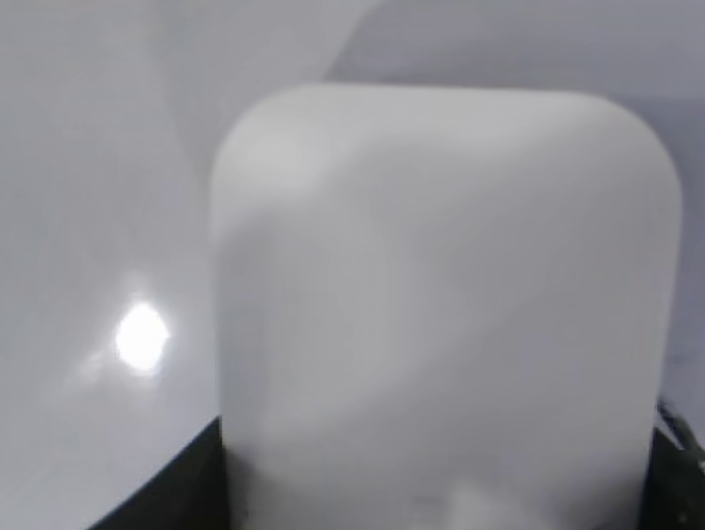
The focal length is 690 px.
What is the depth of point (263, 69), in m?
0.114
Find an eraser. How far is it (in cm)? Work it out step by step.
Pixel: (443, 309)
Edge pixels: (221, 379), (659, 379)
Size in the image = 659 − 221 = 438 px
True size ≈ 6.0 cm
Depth = focal length × true size ÷ size in the image = 690 × 6.0 ÷ 438 = 9.5 cm
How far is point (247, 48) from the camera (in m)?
0.113
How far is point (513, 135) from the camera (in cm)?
8.6
